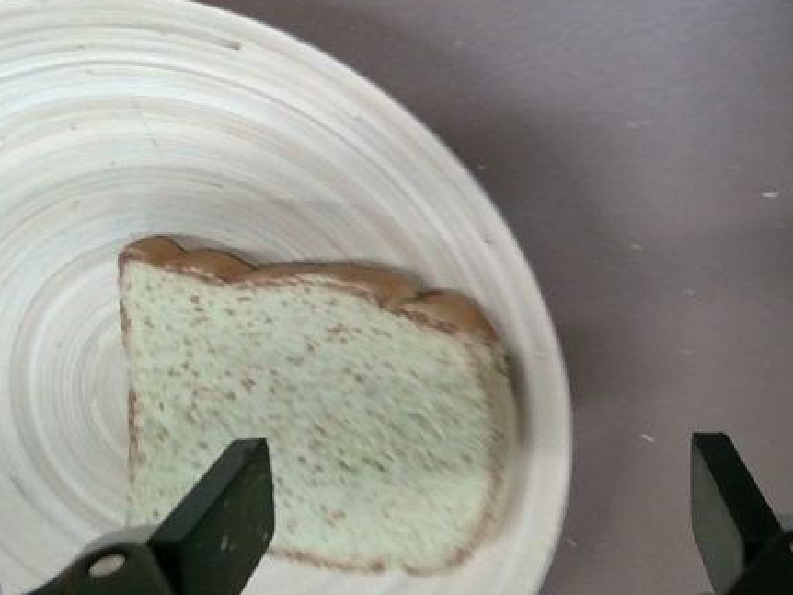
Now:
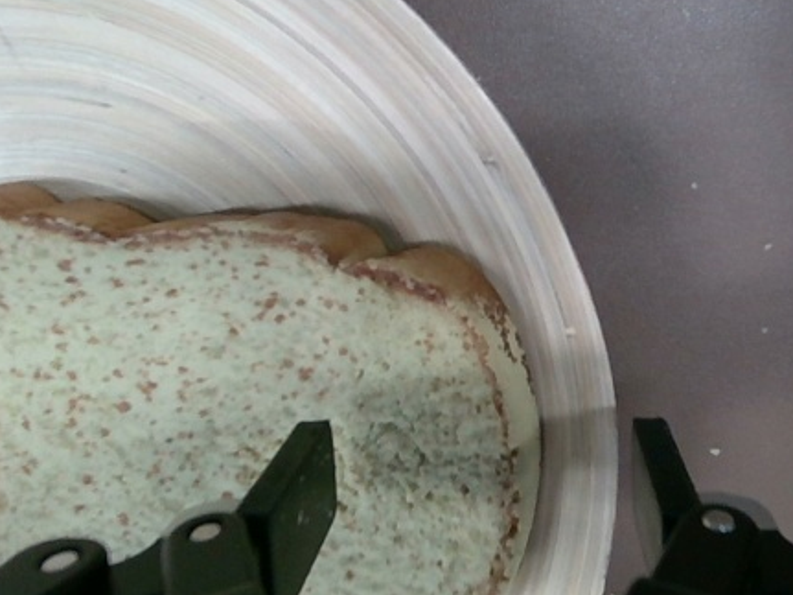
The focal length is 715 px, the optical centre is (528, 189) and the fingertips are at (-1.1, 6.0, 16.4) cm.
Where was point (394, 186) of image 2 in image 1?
[421, 250]
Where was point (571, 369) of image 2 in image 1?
[540, 378]
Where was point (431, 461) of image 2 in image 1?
[444, 439]
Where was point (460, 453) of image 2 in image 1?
[464, 435]
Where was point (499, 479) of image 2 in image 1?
[490, 453]
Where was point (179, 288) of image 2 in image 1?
[274, 317]
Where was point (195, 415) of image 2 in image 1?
[282, 404]
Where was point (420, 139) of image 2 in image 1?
[440, 221]
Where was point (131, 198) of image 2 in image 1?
[232, 248]
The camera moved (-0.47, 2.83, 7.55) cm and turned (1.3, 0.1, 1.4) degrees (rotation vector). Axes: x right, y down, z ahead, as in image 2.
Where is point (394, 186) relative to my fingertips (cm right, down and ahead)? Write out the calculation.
Match in image 1: (421, 250)
Lens distortion: small
Without the rotation = (421, 250) rotated by (-1.3, -0.1, -1.4) degrees = (421, 269)
Shift in y = 269 - 186 = 83 px
Pixels from centre = 269 - 189 = 80 px
Depth = (focal length * move down - pixels from centre * move ahead) / shift = (715 * 2.83 - 80 * 7.55) / 83 = (2023.45 - 604) / 83 = 1419.45 / 83 = 17.1 cm
Right of the camera = (x - centre x) * depth / focal length = (394 - 528) * 17.1 / 715 = -3.2 cm
Down from the camera = (y - centre y) * depth / focal length = (186 - 189) * 17.1 / 715 = -0.1 cm
Offset = (right, down, depth) - fingertips = (-3.2, -0.1, 17.1) - (-1.1, 6.0, 16.4) = (-2.1, -6.1, 0.7) cm
Is that point where the fingertips would close? no
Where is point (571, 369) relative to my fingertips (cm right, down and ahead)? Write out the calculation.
Match in image 1: (540, 378)
Lens distortion: small
Without the rotation = (540, 378) rotated by (-1.3, -0.1, -1.4) degrees = (544, 395)
Shift in x = 544 - 571 = -27 px
Pixels from centre = 544 - 528 = 16 px
Depth = (focal length * move right - pixels from centre * move ahead) / shift = (715 * (-0.47) - 16 * 7.55) / (-27) = (-336.05 - 120.8) / (-27) = -456.85 / (-27) = 16.9 cm
Right of the camera = (x - centre x) * depth / focal length = (571 - 528) * 16.9 / 715 = 1.0 cm
Down from the camera = (y - centre y) * depth / focal length = (369 - 189) * 16.9 / 715 = 4.3 cm
Offset = (right, down, depth) - fingertips = (1.0, 4.3, 16.9) - (-1.1, 6.0, 16.4) = (2.1, -1.7, 0.5) cm
Is that point where the fingertips would close? maybe
